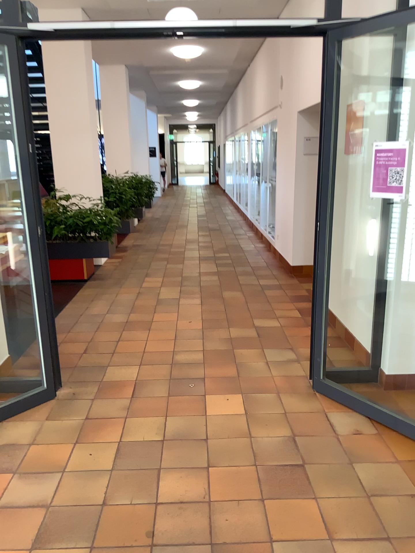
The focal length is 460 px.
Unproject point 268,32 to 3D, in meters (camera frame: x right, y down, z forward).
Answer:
(0.37, -1.43, 2.76)

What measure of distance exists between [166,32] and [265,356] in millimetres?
2424

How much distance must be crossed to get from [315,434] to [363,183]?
6.93 feet

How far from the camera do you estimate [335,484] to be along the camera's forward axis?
2.27 m

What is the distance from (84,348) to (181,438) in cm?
156

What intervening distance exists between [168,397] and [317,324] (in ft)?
3.72

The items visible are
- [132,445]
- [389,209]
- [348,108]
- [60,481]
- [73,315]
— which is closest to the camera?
[60,481]

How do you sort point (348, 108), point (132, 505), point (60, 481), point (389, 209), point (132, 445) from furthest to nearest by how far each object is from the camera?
point (348, 108) > point (389, 209) > point (132, 445) > point (60, 481) > point (132, 505)

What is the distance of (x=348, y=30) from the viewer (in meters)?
2.62

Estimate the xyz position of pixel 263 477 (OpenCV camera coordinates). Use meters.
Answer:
(0.29, 1.04, 2.32)

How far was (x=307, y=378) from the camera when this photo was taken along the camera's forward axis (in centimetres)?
331

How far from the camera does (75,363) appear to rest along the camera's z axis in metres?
3.62

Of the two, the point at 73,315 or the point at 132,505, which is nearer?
the point at 132,505

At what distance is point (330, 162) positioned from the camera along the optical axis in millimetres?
3072

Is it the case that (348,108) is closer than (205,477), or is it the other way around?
(205,477)

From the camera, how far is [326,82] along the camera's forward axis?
2.81 meters

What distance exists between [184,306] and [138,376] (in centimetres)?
152

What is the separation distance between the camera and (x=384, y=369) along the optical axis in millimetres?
3238

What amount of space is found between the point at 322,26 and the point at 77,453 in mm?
2815

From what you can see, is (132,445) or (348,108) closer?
(132,445)

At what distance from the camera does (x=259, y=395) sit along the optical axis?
311 centimetres

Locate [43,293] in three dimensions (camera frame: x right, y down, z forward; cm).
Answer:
(-111, 16, 312)

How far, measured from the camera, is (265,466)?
7.87 ft
